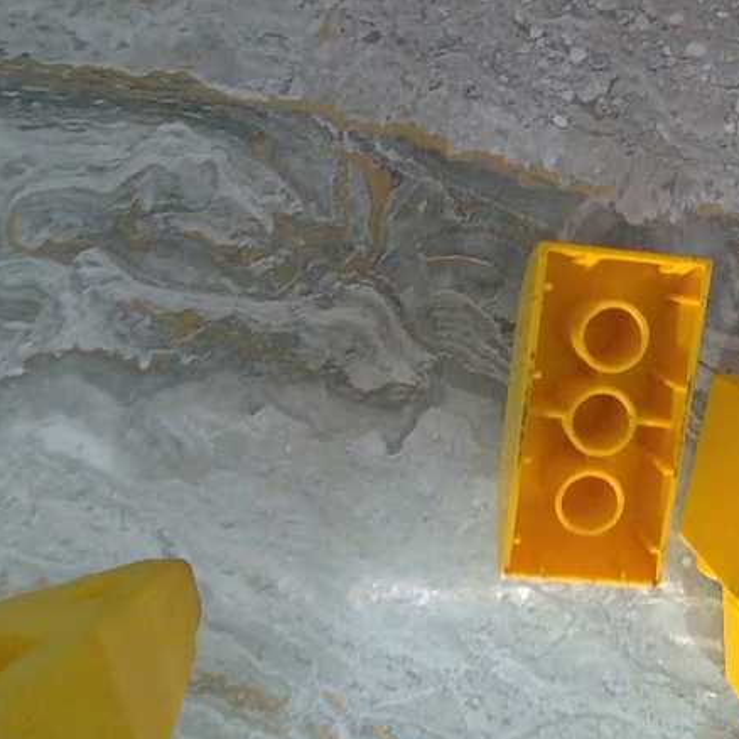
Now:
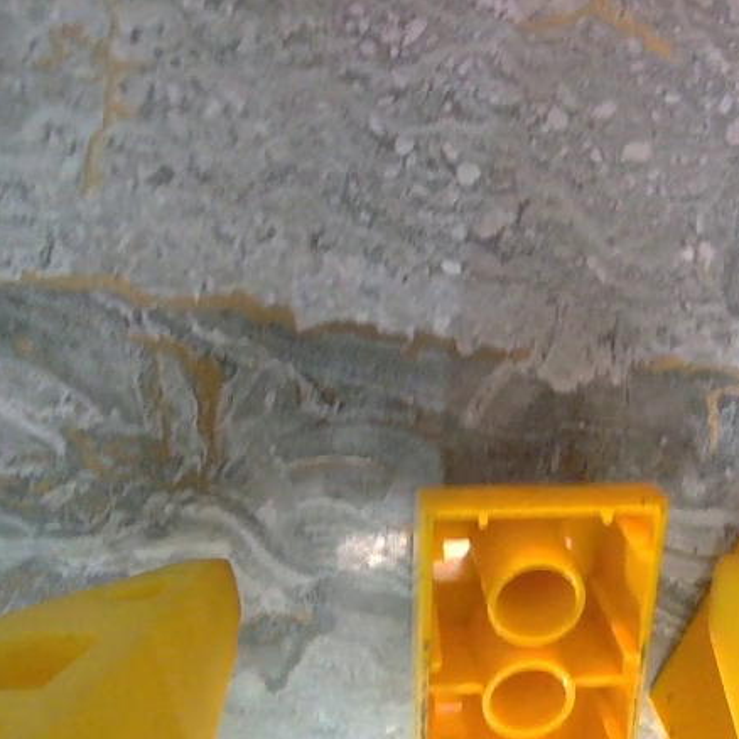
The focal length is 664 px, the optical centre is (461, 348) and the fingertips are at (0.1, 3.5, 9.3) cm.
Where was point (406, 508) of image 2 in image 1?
[510, 304]
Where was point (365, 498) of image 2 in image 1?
[480, 294]
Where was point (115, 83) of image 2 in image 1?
out of view
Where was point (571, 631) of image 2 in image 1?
[636, 366]
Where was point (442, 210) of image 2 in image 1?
[558, 78]
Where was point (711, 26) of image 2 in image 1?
out of view
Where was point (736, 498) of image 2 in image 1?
out of view
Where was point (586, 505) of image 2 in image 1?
[652, 259]
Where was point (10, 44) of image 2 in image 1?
out of view
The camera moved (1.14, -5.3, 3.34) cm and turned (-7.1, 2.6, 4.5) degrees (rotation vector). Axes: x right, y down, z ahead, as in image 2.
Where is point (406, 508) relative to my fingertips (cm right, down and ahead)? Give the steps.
In image 1: (510, 304)
Lens distortion: small
Without the rotation = (510, 304) rotated by (7.1, -2.6, -4.5) degrees = (473, 218)
Shift in y = 218 - 508 = -290 px
Pixels from centre = 218 - 348 = -130 px
Depth = (focal length * move down - pixels from centre * move ahead) / shift = (664 * (-5.3) - (-130) * 3.34) / (-290) = (-3519.2 - (-434.2)) / (-290) = -3085 / (-290) = 10.6 cm
Right of the camera = (x - centre x) * depth / focal length = (406 - 461) * 10.6 / 664 = -0.9 cm
Down from the camera = (y - centre y) * depth / focal length = (508 - 348) * 10.6 / 664 = 2.6 cm
From the fingertips = (right, down, depth) - fingertips = (-0.9, 2.6, 10.6) - (0.1, 3.5, 9.3) = (-1.0, -0.9, 1.3) cm
Between the fingers? no
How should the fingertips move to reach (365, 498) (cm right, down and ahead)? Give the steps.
In image 1: (480, 294)
Lens distortion: small
Without the rotation = (480, 294) rotated by (7.1, -2.6, -4.5) degrees = (442, 210)
Shift in y = 210 - 498 = -288 px
Pixels from centre = 210 - 348 = -138 px
Depth = (focal length * move down - pixels from centre * move ahead) / shift = (664 * (-5.3) - (-138) * 3.34) / (-288) = (-3519.2 - (-460.92)) / (-288) = -3058.28 / (-288) = 10.6 cm
Right of the camera = (x - centre x) * depth / focal length = (365 - 461) * 10.6 / 664 = -1.5 cm
Down from the camera = (y - centre y) * depth / focal length = (498 - 348) * 10.6 / 664 = 2.4 cm
From the fingertips = (right, down, depth) - fingertips = (-1.5, 2.4, 10.6) - (0.1, 3.5, 9.3) = (-1.6, -1.1, 1.3) cm
Between the fingers? no
